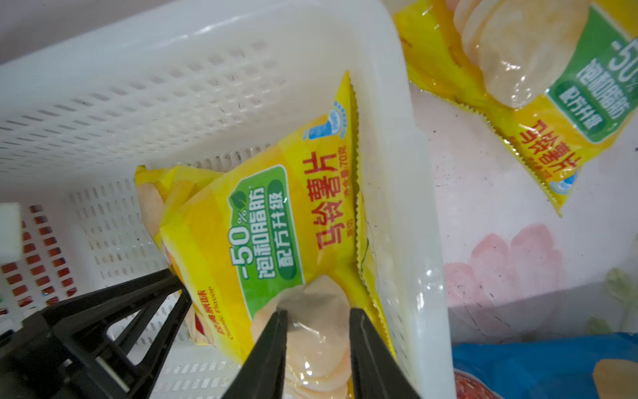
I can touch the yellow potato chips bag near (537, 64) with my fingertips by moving 11 cm to the right, 9 cm up and 7 cm forward.
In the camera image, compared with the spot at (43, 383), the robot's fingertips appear higher.
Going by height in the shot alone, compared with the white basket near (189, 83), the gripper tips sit lower.
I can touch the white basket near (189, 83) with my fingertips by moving 7 cm to the left, 8 cm up and 6 cm forward.
